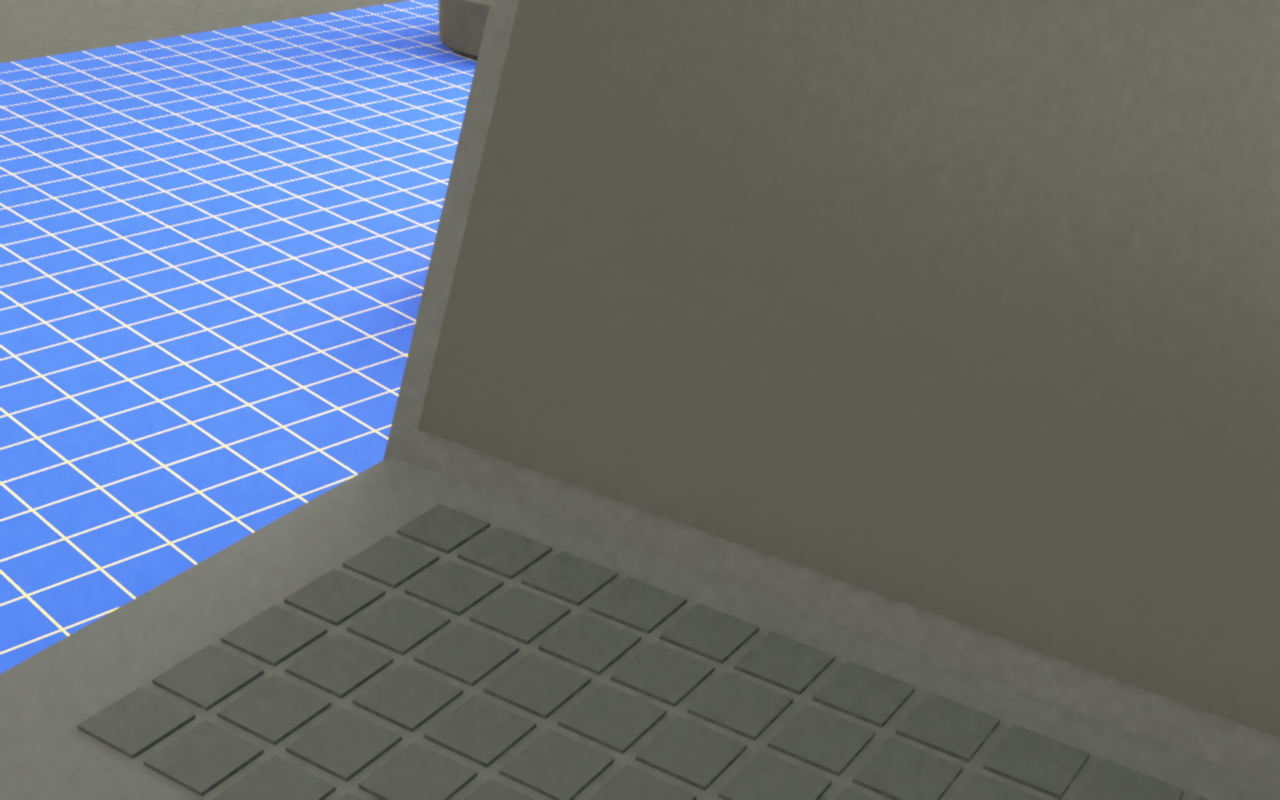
The surface at column 132, row 757 or the surface at column 22, row 640: which one is farther away from the camera?
A. the surface at column 132, row 757 B. the surface at column 22, row 640
B
how far between the surface at column 910, row 476 and the surface at column 1134, row 683
A. 12.4 centimetres B. 6.4 centimetres
B
What's the depth of the surface at column 910, row 476 in this frame?
A. 36.1 centimetres B. 11.0 centimetres C. 19.9 centimetres D. 65.5 centimetres
A
Looking at this photo, what's the depth of the surface at column 675, row 494?
A. 23.4 centimetres B. 39.0 centimetres
B
